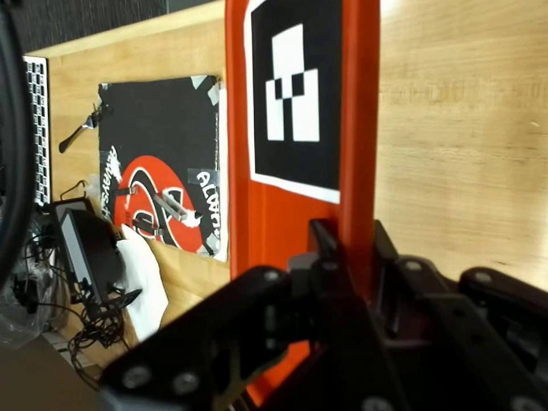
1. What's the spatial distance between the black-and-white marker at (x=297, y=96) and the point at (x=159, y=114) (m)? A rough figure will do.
0.40 metres
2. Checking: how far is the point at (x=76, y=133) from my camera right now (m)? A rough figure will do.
0.73 metres
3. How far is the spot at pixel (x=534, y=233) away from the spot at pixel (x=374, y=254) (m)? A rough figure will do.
0.20 metres
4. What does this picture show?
It shows a black gripper at an orange-red object on a wooden table, with a black panel, cables and part of a keyboard off to the left.
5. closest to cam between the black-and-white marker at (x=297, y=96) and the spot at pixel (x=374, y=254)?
the spot at pixel (x=374, y=254)
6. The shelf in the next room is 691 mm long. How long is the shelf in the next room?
The shelf in the next room is 691 mm long.
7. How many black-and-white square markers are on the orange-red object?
There is one black-and-white square marker on it.
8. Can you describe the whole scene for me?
A black gripper reaches over a light wooden table toward an orange-red object with a black-and-white square marker on it. To the left lies a worn black panel with a red circle and white lettering, with small metal items on it. Near the left edge are part of a keyboard, a dark device, tangled black cables and a crumpled white sheet.
